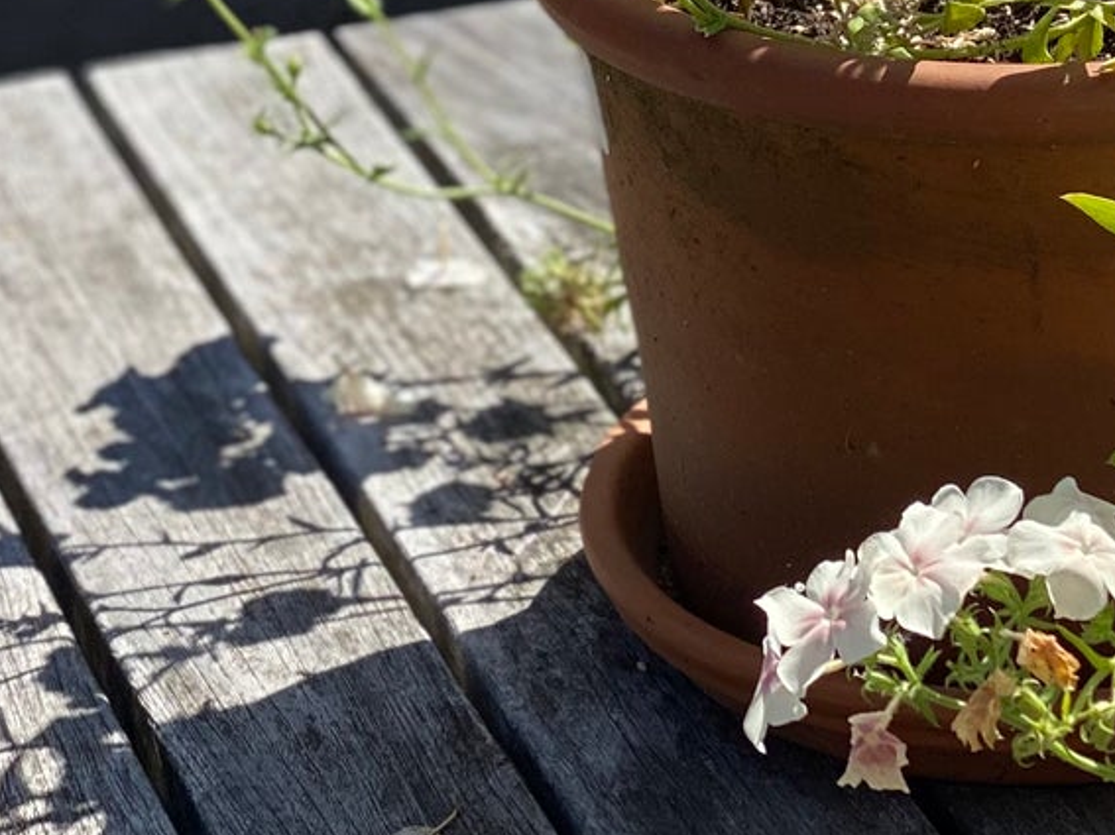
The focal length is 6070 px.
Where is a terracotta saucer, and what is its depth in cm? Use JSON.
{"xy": [716, 647], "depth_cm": 120.8}
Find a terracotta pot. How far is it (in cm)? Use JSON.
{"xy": [907, 252], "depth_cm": 116.4}
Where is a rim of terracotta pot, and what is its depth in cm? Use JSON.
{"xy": [944, 87], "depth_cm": 114.0}
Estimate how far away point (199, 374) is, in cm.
135.2
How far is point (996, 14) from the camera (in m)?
1.182
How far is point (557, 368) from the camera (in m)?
1.352
